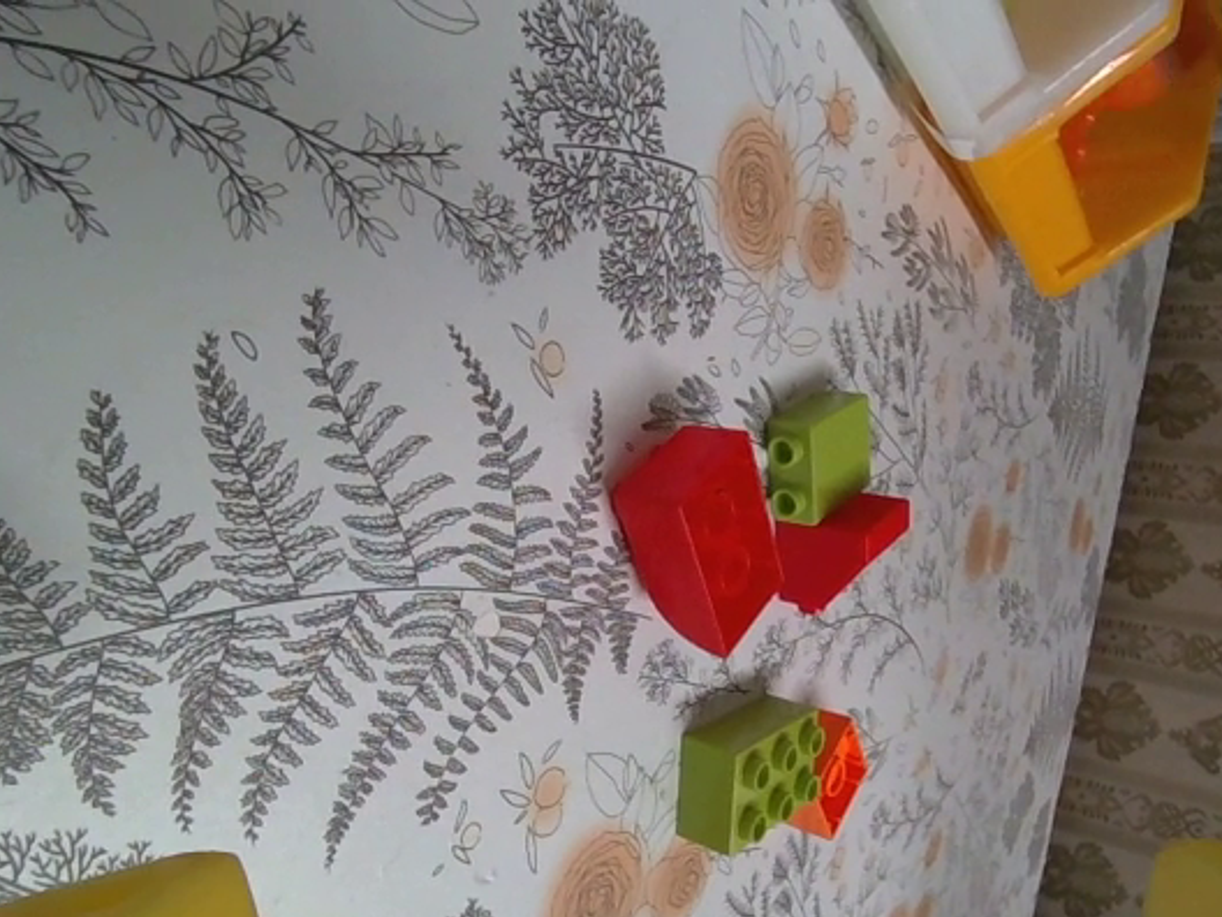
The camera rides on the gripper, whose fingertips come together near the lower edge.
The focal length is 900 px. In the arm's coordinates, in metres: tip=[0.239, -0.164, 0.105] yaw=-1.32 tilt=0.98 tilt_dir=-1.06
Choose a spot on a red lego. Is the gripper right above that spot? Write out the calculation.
Red lego: at (690, 508)
Where the gripper would land: (227, 699)
Gap right in the image ≈ 0.096 m
Gap up in the image ≈ 0.019 m
Image right, in the arm's axes = (cos(yaw), sin(yaw)) = (cos(-1.32), sin(-1.32)) = (0.248, -0.969)
Image up, in the arm's axes = (-sin(yaw), cos(yaw)) = (0.969, 0.248)
Move = gap right * image right + gap up * image up = 0.096 * (0.248, -0.969) + 0.019 * (0.969, 0.248) = (0.042, -0.088) m
Target = tip + move = (0.239, -0.164) + (0.042, -0.088) = (0.281, -0.252) m
Distance to move = sqrt(0.042^2 + (-0.088)^2) = 0.098 m
Lined up (within 0.02 m)? 0.098 >= 0.02, so no
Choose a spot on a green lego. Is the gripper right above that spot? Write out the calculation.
Green lego: at (748, 776)
Where the gripper would land: (227, 699)
Gap right in the image ≈ 0.130 m
Gap up in the image ≈ -0.063 m
Image right, in the arm's axes = (cos(yaw), sin(yaw)) = (cos(-1.32), sin(-1.32)) = (0.248, -0.969)
Image up, in the arm's axes = (-sin(yaw), cos(yaw)) = (0.969, 0.248)
Move = gap right * image right + gap up * image up = 0.130 * (0.248, -0.969) + (-0.063) * (0.969, 0.248) = (-0.029, -0.142) m
Target = tip + move = (0.239, -0.164) + (-0.029, -0.142) = (0.210, -0.306) m
Distance to move = sqrt((-0.029)^2 + (-0.142)^2) = 0.145 m
Lined up (within 0.02 m)? 0.145 >= 0.02, so no
